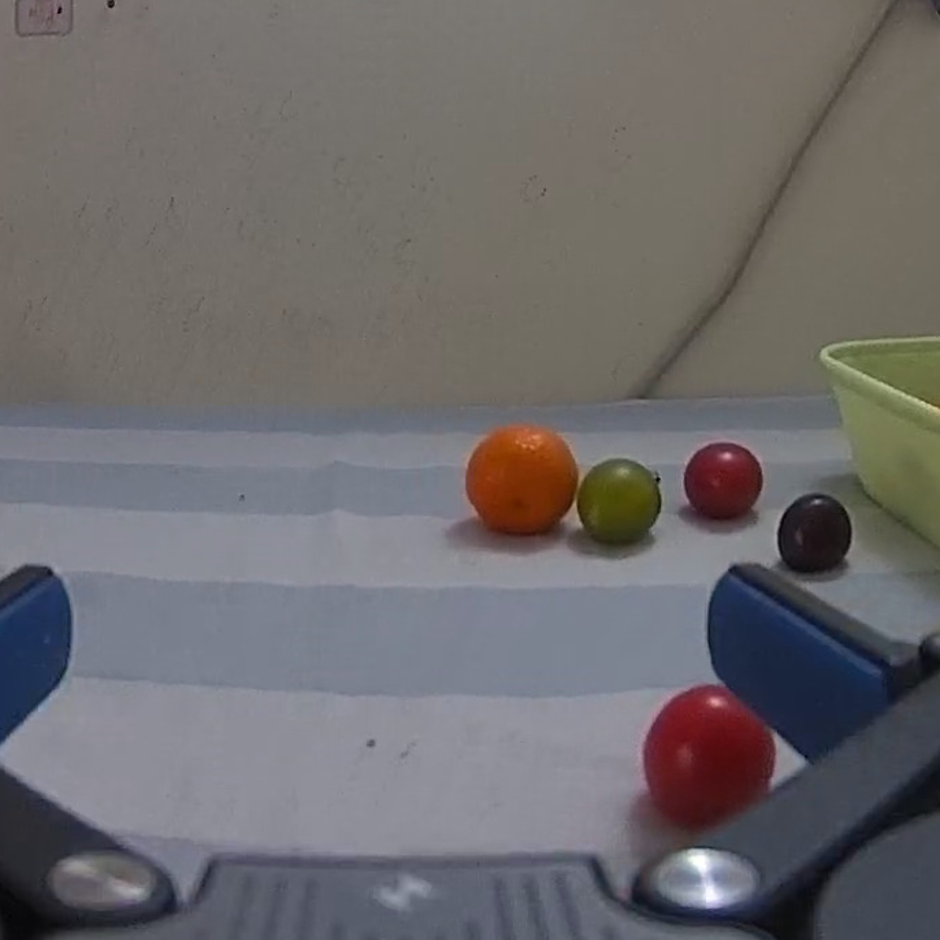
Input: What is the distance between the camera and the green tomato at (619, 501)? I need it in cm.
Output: 32.6 cm
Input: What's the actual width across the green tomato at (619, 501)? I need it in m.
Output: 0.029 m
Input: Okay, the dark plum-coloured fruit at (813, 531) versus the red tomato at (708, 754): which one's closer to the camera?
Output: the red tomato
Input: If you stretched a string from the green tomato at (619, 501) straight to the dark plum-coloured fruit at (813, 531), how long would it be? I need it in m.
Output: 0.065 m
